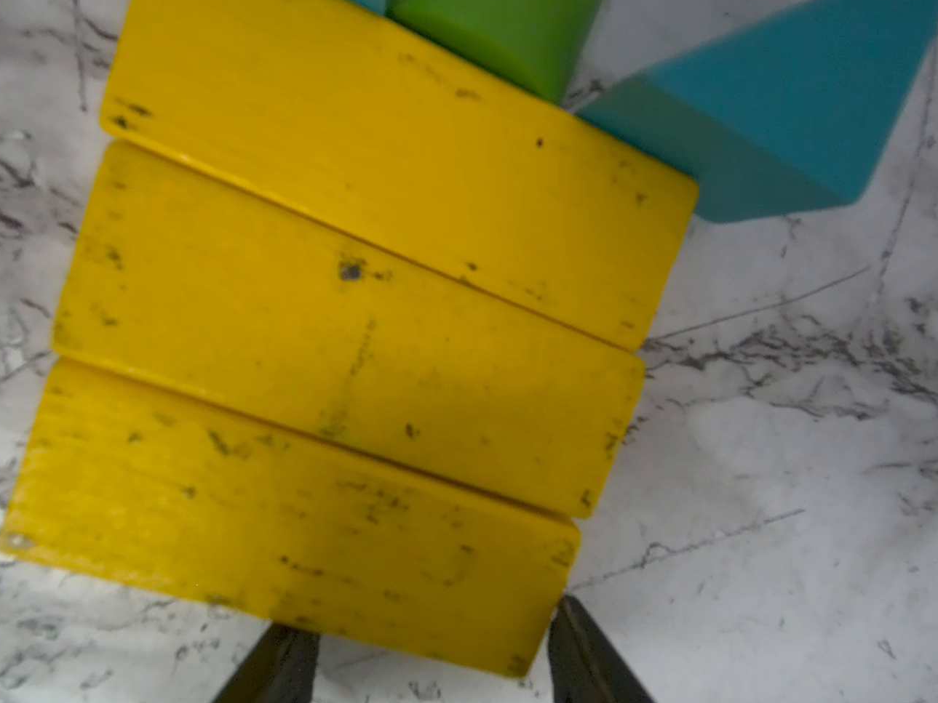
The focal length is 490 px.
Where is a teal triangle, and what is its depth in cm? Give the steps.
Location: (772, 110)
Endpoints: (773, 16), (852, 200)
Size in the image = sqrt((852 - 773)^2 + (200 - 16)^2) = 200 px
Physical size ≈ 2.7 cm
Depth = focal length * physical size / size in the image = 490 * 2.7 / 200 = 6.6 cm
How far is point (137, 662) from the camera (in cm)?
9.2
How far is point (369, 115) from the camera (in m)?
0.072
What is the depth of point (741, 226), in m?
0.103
